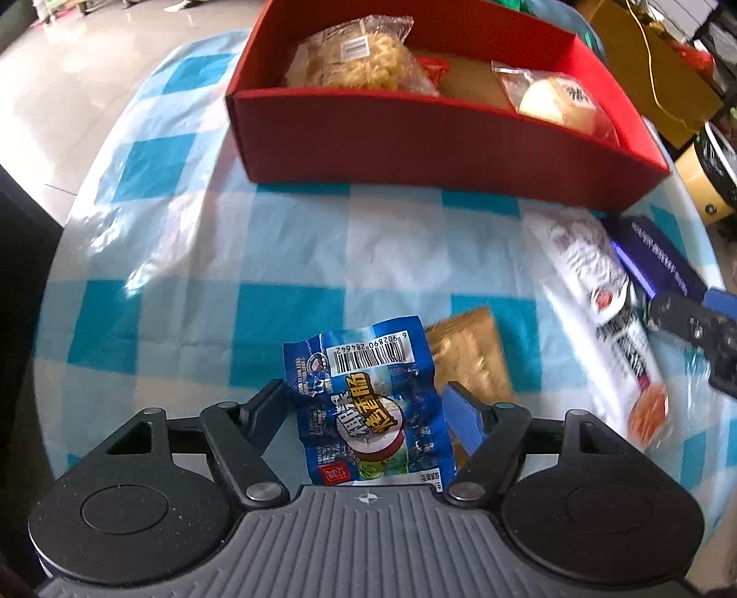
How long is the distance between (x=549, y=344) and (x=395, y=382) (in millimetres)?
101

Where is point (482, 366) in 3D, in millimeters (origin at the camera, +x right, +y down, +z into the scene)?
(55, 26, 159)

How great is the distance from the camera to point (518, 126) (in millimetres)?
143

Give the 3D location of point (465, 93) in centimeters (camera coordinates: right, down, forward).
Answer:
(7.8, -17.6, 22.9)

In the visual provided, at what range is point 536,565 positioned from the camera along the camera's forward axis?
4.0 centimetres

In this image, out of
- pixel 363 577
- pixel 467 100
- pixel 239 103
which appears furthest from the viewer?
pixel 467 100

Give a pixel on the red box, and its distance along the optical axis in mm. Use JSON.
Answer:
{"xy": [415, 138], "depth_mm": 156}

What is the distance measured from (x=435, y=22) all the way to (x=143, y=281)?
303 millimetres

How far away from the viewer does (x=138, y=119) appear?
7.63 inches

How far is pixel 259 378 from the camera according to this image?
158 millimetres

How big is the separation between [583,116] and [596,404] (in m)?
0.193

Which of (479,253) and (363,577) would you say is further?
(479,253)

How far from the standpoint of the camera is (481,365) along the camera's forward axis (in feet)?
0.522

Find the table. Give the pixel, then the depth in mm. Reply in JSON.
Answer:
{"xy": [184, 258], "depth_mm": 167}

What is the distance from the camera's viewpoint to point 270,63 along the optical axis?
0.164 metres

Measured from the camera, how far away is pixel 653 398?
14.9 cm

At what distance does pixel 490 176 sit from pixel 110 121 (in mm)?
304

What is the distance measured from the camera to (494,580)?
0.038 m

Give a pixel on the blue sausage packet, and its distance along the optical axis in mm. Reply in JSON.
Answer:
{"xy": [369, 405], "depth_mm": 140}

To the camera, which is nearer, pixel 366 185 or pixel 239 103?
pixel 239 103
